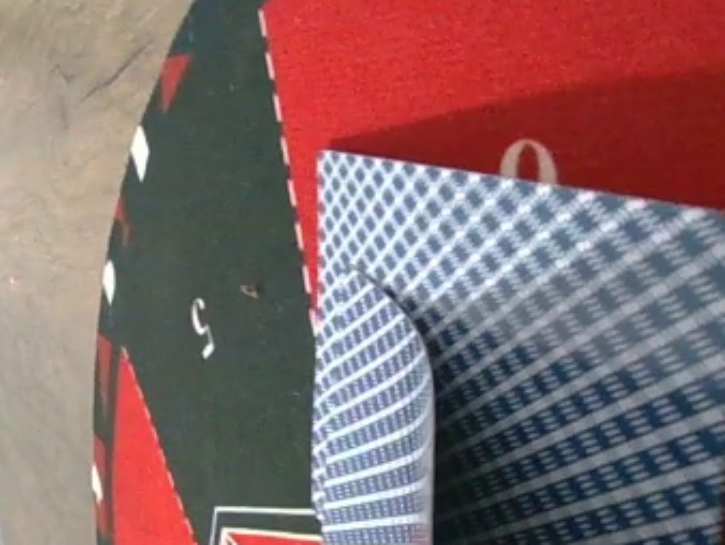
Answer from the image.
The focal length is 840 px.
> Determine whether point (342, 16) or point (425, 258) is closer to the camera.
point (425, 258)
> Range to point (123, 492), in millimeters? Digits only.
283
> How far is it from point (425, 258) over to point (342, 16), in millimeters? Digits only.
44
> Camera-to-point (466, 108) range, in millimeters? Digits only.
103
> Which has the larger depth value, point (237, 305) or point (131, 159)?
point (131, 159)
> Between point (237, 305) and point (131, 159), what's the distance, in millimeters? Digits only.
73
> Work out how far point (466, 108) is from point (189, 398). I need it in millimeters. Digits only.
131
